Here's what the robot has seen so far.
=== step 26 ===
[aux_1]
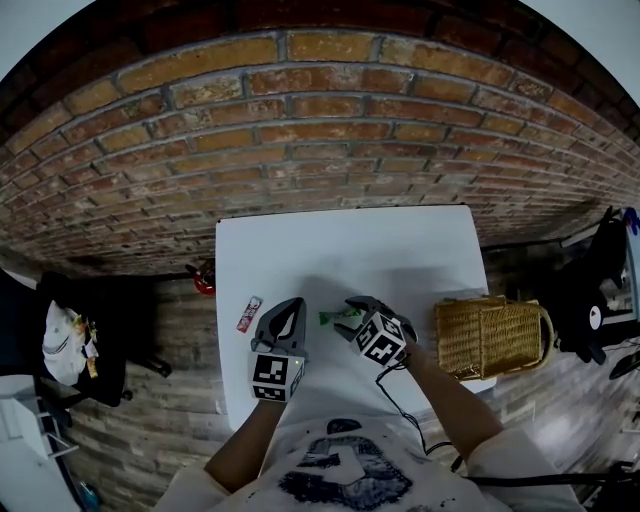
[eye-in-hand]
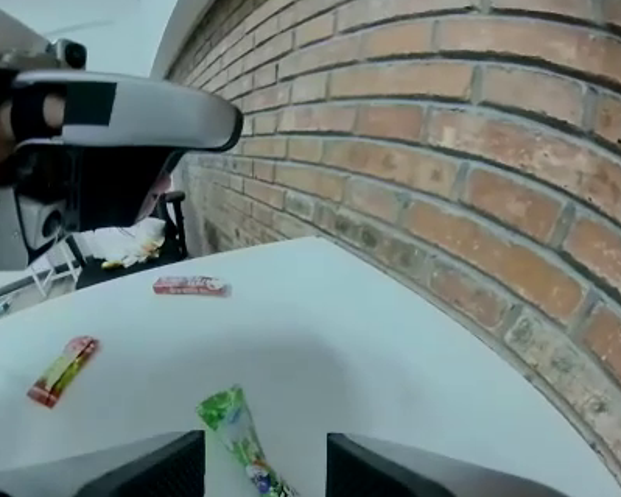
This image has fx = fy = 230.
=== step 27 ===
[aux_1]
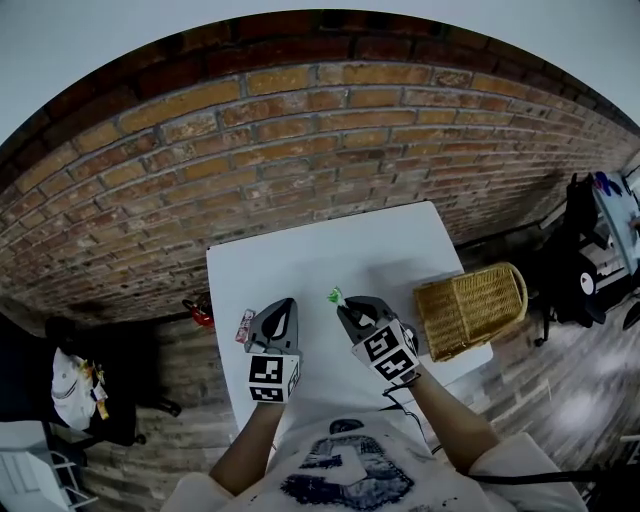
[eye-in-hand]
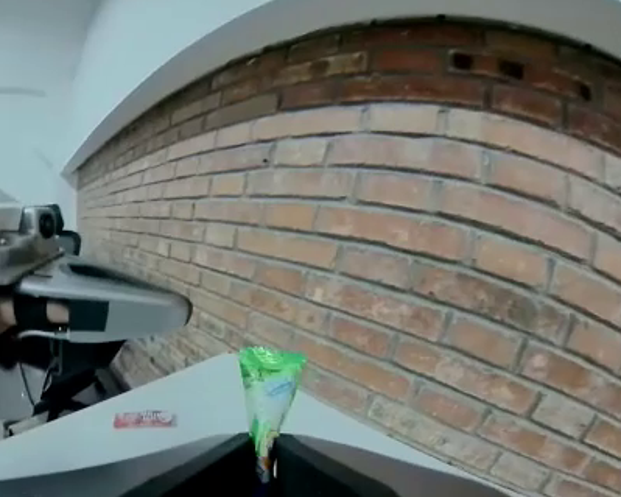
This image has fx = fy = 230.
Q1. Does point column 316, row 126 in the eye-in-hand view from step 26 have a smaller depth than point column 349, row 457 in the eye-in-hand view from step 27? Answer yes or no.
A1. no

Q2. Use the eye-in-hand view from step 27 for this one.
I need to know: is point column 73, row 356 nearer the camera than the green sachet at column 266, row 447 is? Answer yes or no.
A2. no

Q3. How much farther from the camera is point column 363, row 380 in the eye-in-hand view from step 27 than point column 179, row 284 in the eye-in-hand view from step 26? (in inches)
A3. 4.3 in

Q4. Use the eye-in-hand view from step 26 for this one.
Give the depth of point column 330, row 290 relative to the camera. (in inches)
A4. 12.2 in

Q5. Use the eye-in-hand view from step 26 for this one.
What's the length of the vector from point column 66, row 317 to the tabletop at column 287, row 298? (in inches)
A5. 11.3 in

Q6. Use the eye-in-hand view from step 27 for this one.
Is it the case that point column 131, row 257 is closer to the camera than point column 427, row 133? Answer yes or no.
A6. no

